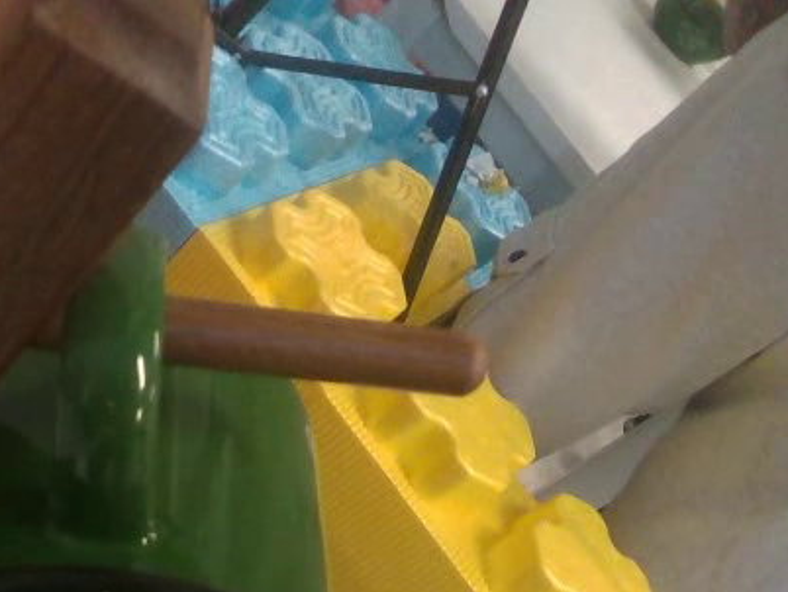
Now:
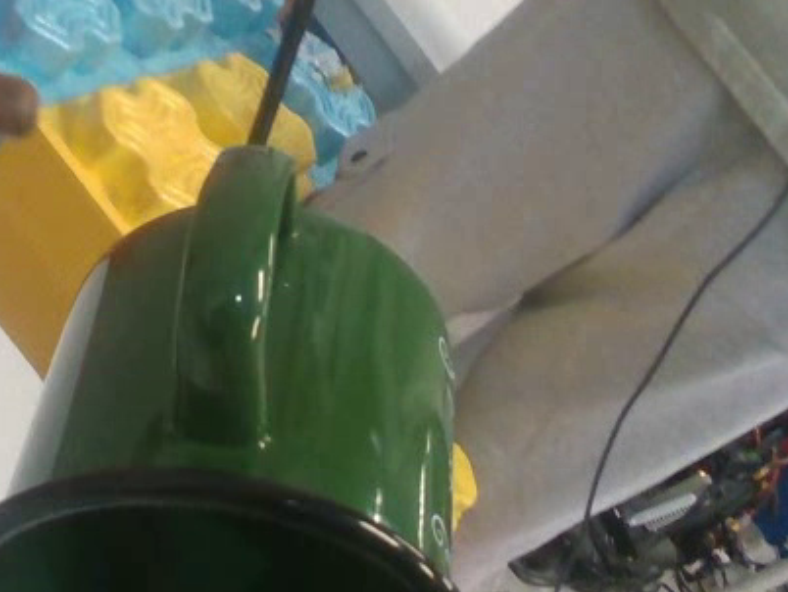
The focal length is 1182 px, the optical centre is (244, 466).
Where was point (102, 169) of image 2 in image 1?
[273, 283]
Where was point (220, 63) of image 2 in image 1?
[380, 171]
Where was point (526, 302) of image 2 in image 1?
[693, 404]
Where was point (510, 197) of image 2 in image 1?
[682, 297]
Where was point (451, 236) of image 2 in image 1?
[618, 336]
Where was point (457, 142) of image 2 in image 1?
[624, 243]
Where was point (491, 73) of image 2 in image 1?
[659, 175]
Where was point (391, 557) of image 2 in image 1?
moved
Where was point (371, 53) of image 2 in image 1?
[519, 151]
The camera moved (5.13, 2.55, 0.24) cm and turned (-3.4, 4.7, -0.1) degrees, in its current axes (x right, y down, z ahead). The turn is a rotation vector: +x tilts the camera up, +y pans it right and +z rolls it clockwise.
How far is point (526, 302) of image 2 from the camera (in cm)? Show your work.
In image 1: (693, 404)
Lens distortion: small
Corrected for the turn = (693, 404) rotated by (3.4, -4.7, 0.1) degrees = (587, 337)
Shift in x = 587 - 526 = 61 px
Pixels from centre = 587 - 244 = 343 px
Depth = (focal length * move right - pixels from centre * move ahead) / shift = (1182 * 5.13 - 343 * 0.24) / 61 = (6063.66 - 82.32) / 61 = 5981.34 / 61 = 98.1 cm
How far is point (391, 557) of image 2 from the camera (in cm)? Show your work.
In image 1: it moved, so can't triangulate
Depth by eye ≈ 16.0 cm
